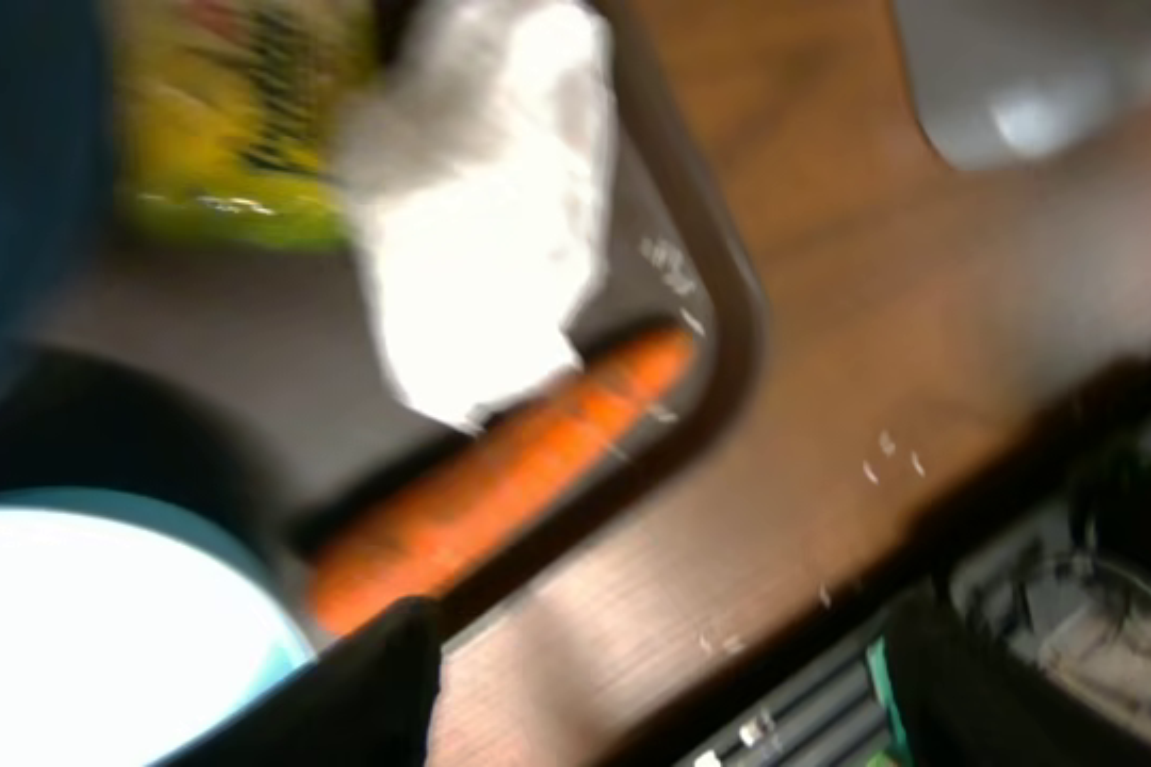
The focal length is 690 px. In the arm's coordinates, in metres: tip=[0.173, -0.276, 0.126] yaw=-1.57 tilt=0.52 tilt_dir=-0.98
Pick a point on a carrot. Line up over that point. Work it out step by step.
Carrot: at (429, 533)
Spot straight below the gripper: (474, 423)
Gap right in the picture: about -0.016 m
Gap up in the picture: about -0.030 m
Picture right, in the arm's axes = (cos(yaw), sin(yaw)) = (cos(-1.57), sin(-1.57)) = (0.001, -1.000)
Picture up, in the arm's axes = (-sin(yaw), cos(yaw)) = (1.000, 0.001)
Move = gap right * picture right + gap up * picture up = -0.016 * (0.001, -1.000) + (-0.030) * (1.000, 0.001) = (-0.030, 0.016) m
New position = tip + move = (0.173, -0.276) + (-0.030, 0.016) = (0.143, -0.260) m
Length of the move = sqrt((-0.030)^2 + 0.016^2) = 0.034 m
Lined up before moving (within 0.02 m)? 0.034 >= 0.02, so no
